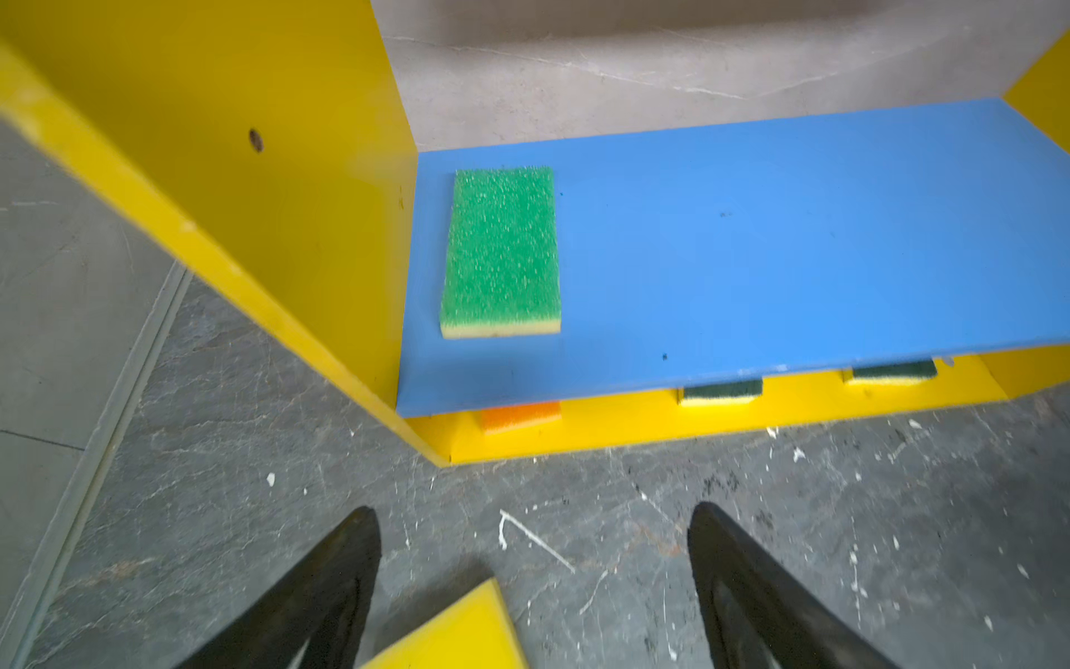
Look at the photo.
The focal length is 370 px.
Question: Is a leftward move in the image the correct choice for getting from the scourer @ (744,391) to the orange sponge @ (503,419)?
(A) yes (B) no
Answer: A

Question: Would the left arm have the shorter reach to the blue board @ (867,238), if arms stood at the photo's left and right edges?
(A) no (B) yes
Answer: A

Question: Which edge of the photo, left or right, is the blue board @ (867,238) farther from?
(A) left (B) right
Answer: A

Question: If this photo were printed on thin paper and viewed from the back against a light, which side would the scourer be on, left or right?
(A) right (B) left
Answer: B

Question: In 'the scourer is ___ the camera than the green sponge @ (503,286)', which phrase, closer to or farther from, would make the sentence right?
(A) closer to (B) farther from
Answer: B

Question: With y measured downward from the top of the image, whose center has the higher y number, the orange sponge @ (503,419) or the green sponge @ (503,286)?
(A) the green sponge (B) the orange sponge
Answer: B

